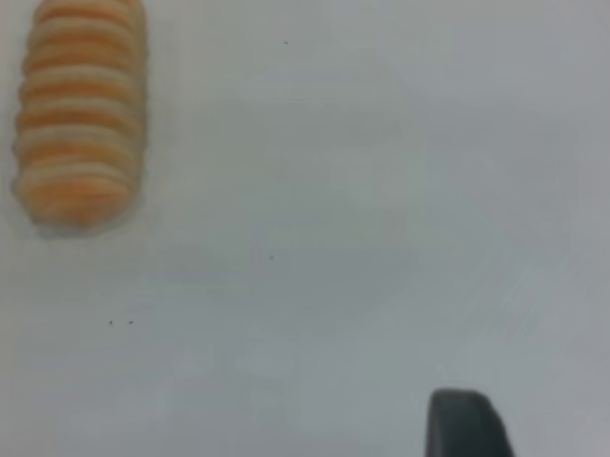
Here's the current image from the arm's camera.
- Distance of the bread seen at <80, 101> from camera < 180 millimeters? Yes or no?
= no
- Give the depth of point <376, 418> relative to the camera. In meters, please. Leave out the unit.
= 0.423
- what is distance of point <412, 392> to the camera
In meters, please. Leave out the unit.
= 0.430
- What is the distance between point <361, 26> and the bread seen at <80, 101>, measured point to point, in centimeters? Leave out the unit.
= 18.0
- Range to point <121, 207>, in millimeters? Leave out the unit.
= 444
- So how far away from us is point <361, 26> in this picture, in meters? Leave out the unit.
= 0.527
